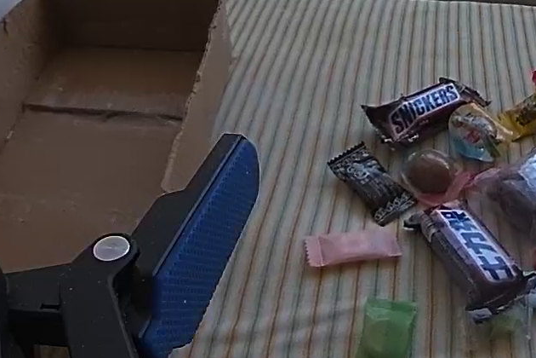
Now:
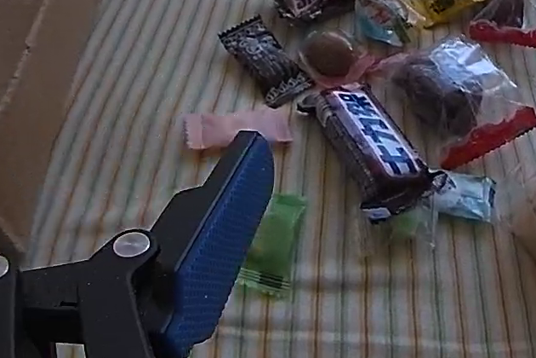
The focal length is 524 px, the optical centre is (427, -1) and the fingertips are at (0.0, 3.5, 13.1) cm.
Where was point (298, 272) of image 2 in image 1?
out of view
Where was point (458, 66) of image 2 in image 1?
out of view
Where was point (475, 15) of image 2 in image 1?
out of view
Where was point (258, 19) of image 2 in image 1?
[361, 145]
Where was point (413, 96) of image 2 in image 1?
[507, 209]
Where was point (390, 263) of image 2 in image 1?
[492, 355]
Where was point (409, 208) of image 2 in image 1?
[508, 307]
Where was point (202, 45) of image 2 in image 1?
[312, 173]
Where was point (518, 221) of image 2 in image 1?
out of view
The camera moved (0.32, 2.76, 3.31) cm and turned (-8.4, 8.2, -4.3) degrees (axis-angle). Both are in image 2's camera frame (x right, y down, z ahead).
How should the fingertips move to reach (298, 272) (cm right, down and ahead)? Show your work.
In image 1: out of view, so can't triangulate
Depth: about 18.0 cm
Right of the camera: about -5.1 cm
Down from the camera: about 10.6 cm
From the fingertips = (right, down, depth) - fingertips = (-5.1, 10.6, 18.0) - (0.0, 3.5, 13.1) = (-5.1, 7.1, 4.9) cm
Would the fingertips close on that exact spot? no
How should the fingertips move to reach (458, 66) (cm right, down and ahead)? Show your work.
In image 1: out of view, so can't triangulate
Depth: about 25.4 cm
Right of the camera = (x - centre x) * depth / focal length = (458 - 427) * 25.4 / 524 = 1.5 cm
Down from the camera = (y - centre y) * depth / focal length = (66 - (-1)) * 25.4 / 524 = 3.2 cm
From the fingertips = (right, down, depth) - fingertips = (1.5, 3.2, 25.4) - (0.0, 3.5, 13.1) = (1.5, -0.3, 12.3) cm
Would the fingertips close on that exact spot? no
